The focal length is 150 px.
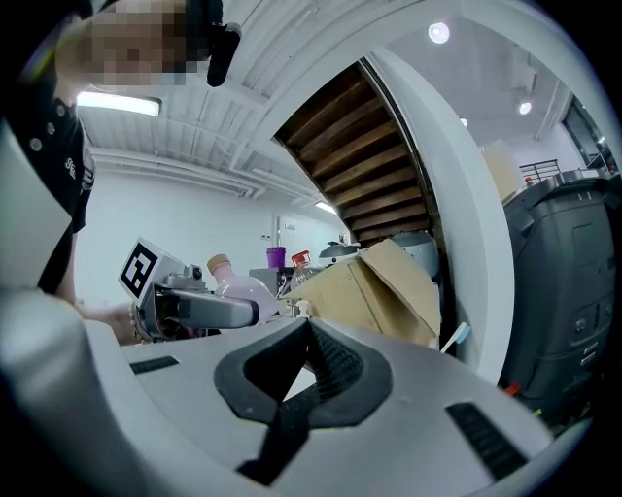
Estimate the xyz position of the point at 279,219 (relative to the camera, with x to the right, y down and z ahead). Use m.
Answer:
(-0.671, -0.558, 3.095)

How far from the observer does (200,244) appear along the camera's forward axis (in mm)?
1971

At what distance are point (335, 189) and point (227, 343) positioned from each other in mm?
2195

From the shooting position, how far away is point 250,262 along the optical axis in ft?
8.229

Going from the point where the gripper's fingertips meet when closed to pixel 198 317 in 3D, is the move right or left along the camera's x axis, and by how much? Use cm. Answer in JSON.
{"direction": "left", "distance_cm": 9.3}

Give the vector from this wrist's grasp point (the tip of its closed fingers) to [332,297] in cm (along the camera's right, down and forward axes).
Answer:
(6.9, 9.3, 29.1)

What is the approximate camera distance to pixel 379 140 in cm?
127.6

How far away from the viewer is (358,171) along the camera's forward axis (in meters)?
1.670

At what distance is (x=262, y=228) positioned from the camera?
2.795 metres

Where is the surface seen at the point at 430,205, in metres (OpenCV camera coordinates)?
(1.624, -0.551, 1.639)

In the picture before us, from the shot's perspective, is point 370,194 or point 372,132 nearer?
point 372,132

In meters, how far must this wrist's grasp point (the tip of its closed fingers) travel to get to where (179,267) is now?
0.177

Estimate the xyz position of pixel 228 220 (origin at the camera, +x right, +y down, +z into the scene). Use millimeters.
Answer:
(-1418, -433, 2343)

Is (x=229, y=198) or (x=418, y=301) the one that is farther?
(x=229, y=198)

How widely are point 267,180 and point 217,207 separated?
0.985 m

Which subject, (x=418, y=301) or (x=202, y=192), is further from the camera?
(x=202, y=192)

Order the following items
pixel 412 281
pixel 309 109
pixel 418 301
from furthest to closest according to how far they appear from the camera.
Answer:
1. pixel 309 109
2. pixel 412 281
3. pixel 418 301

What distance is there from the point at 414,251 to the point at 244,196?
2.790 meters

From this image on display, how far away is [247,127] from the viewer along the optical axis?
59.53 inches

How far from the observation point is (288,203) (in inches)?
131.17

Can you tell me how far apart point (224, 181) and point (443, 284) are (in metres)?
3.014

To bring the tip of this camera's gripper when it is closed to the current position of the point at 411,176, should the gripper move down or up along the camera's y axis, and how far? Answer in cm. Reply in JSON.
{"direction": "up", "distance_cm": 86.2}

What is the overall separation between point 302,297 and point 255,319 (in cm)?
40.2

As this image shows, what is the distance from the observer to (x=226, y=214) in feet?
7.662

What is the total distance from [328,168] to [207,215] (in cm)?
200.5

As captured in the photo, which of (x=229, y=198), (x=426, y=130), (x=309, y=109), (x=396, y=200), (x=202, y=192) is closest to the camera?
(x=426, y=130)

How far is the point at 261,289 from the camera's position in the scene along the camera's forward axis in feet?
0.539
